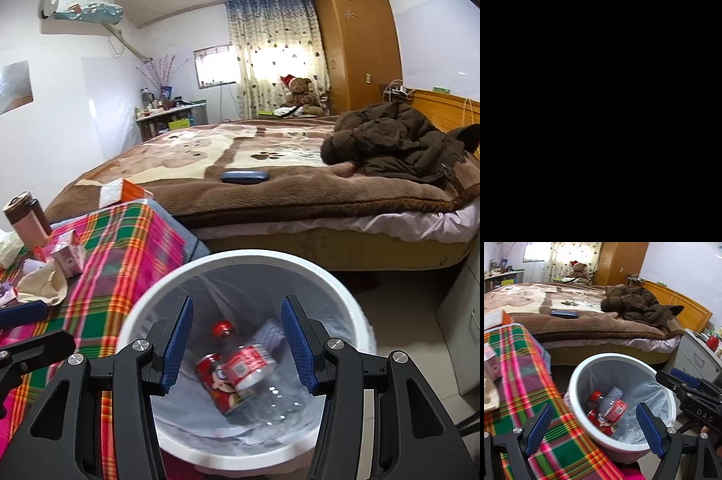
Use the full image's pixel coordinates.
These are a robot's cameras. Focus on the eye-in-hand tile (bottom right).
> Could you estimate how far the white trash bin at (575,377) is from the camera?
Roughly 23.3 cm
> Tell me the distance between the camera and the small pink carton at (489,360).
Roughly 14.6 cm
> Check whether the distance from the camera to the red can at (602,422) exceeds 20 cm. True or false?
True
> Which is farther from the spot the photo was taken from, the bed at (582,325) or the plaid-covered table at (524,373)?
The bed
